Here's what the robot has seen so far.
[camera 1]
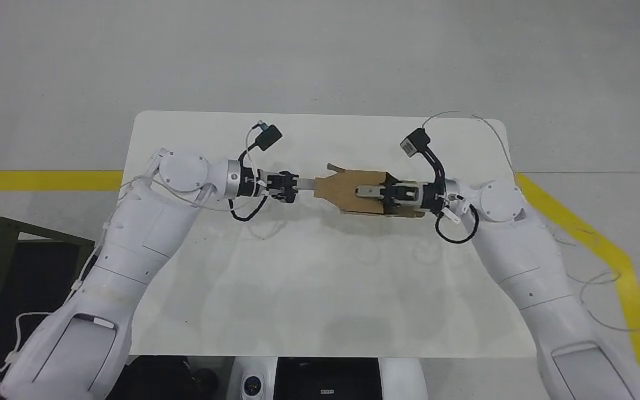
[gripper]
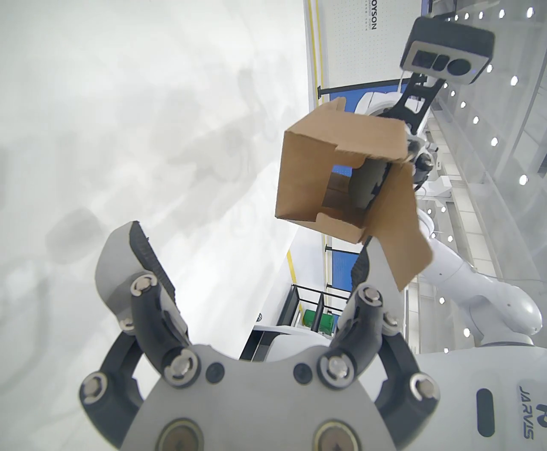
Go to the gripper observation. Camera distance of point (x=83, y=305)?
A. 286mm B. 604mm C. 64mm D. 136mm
D
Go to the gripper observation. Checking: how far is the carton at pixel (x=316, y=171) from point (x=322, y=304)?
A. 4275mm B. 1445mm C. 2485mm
C
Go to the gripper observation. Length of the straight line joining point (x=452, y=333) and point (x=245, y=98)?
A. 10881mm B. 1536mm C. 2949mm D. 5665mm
D
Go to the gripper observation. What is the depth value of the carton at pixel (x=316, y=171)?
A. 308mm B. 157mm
B
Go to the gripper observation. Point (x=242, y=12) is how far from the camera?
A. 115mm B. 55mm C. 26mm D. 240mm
D
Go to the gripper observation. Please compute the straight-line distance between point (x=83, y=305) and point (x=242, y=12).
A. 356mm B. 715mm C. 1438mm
A
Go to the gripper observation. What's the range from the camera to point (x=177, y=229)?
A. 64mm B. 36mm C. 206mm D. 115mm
C
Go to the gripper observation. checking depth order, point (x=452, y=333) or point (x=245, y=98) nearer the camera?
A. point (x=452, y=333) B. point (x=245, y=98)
B
